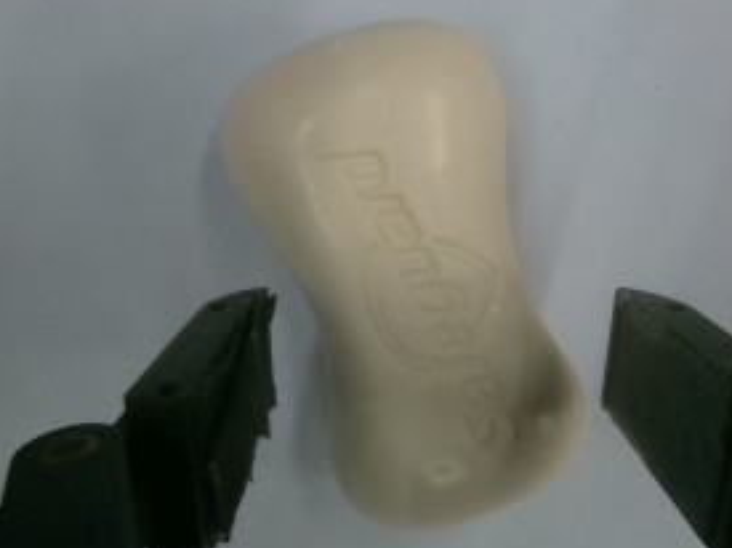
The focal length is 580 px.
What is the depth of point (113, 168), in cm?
12.5
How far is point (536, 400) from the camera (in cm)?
12.4
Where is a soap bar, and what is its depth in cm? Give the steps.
Pixel: (472, 400)
Edge pixels: (334, 38), (491, 510)
Size in the image = √((491 − 334)² + (510 − 38)²) = 497 px
True size ≈ 10.3 cm
Depth = focal length × true size / size in the image = 580 × 10.3 / 497 = 12.0 cm
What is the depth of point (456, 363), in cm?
12.3
